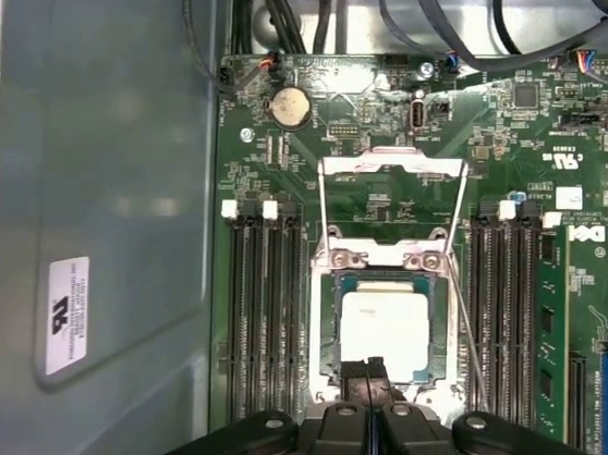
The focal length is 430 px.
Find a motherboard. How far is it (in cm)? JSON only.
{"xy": [415, 208], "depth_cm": 22.5}
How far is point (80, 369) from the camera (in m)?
0.124
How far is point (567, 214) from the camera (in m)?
0.221
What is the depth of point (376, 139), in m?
0.228
